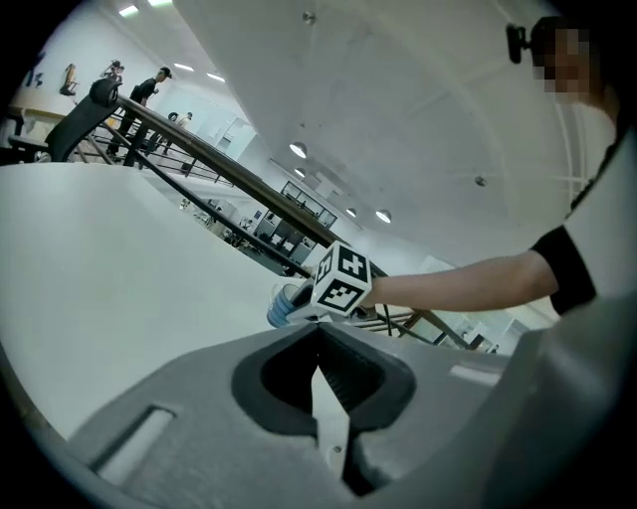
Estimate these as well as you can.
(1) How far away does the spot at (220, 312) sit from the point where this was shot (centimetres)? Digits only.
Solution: 29.0
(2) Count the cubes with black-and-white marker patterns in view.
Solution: There is one cube with black-and-white marker patterns.
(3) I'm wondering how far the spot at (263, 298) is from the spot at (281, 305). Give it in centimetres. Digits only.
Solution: 13.7
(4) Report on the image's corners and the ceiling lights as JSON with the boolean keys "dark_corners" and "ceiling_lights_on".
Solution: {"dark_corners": true, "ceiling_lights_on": true}
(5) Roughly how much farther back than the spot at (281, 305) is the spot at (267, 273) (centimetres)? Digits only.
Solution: 25.0
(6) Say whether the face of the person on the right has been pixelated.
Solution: Yes, it is pixelated.
